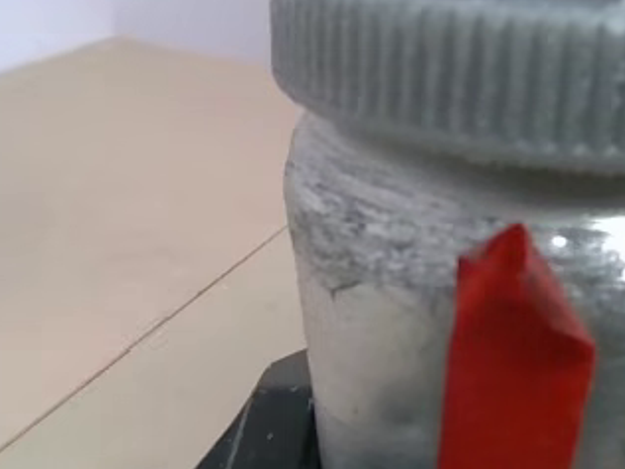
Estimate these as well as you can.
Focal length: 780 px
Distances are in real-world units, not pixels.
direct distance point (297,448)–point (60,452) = 0.266 m.
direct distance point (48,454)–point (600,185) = 0.297 m.
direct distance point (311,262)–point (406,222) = 0.010 m.
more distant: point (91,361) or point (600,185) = Point (91,361).
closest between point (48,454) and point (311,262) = Point (311,262).
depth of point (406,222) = 0.057 m.
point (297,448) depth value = 0.069 m.
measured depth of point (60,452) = 0.309 m.
